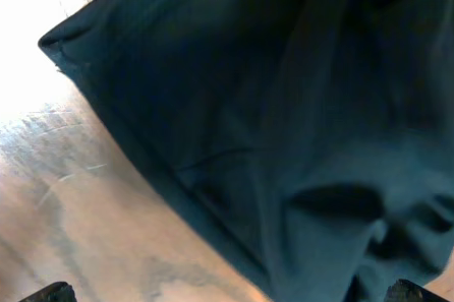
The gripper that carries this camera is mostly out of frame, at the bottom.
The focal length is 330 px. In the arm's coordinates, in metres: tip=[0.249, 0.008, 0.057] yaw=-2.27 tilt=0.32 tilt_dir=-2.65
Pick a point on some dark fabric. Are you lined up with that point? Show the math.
Dark fabric: pixel (277, 103)
Going straight down, the gripper lands at: (185, 175)
Error right in the picture ~ 0.042 m
Error up in the picture ~ 0.030 m
Picture right, in the arm's axes = (cos(yaw), sin(yaw)) = (cos(-2.27), sin(-2.27)) = (-0.644, -0.765)
Picture up, in the arm's axes = (-sin(yaw), cos(yaw)) = (0.765, -0.644)
Move = error right * picture right + error up * picture up = 0.042 * (-0.644, -0.765) + 0.030 * (0.765, -0.644) = (-0.004, -0.051) m
Target = tip + move = (0.249, 0.008) + (-0.004, -0.051) = (0.245, -0.043) m
Distance to move = sqrt((-0.004)**2 + (-0.051)**2) = 0.051 m
Lined up (within 0.02 m)? 0.051 >= 0.02, so no
